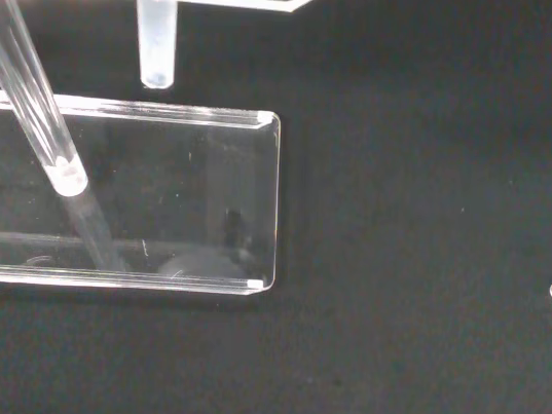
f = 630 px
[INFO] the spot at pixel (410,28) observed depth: 365 millimetres.
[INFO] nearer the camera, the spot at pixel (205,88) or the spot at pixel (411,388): The spot at pixel (411,388).
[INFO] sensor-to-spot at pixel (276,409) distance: 270 millimetres.
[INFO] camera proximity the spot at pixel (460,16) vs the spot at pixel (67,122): The spot at pixel (67,122).
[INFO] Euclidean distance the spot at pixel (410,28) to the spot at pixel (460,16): 32 millimetres.
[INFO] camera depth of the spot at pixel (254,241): 300 millimetres.
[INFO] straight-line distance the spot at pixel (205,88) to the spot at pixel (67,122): 73 millimetres.
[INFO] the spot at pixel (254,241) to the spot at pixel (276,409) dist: 77 millimetres.
